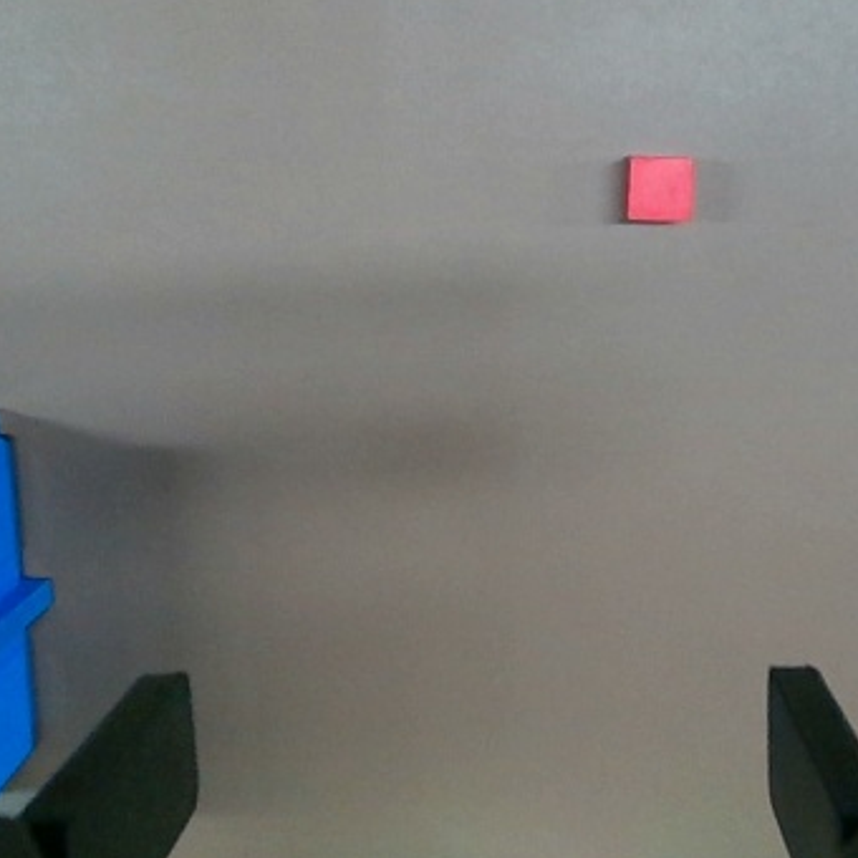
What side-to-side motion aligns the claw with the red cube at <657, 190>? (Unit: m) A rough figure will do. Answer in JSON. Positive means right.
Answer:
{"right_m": 0.08}
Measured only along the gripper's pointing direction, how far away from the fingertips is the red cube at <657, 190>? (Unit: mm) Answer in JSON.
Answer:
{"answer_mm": 400}
